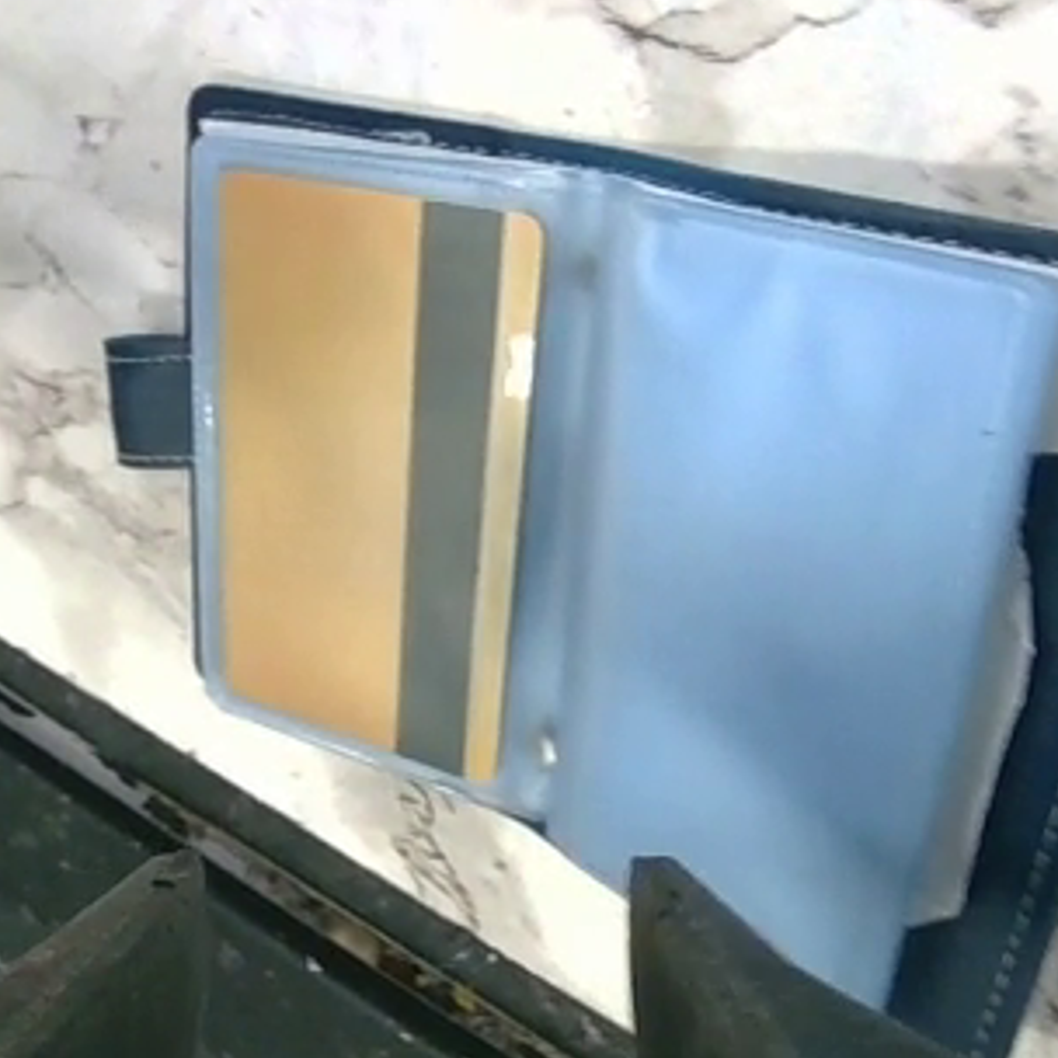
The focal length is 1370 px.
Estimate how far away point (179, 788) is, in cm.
29.2
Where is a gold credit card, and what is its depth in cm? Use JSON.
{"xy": [374, 311], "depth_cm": 19.3}
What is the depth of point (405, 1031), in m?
0.270
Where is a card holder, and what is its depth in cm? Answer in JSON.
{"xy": [791, 495], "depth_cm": 15.2}
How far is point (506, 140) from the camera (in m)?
0.186
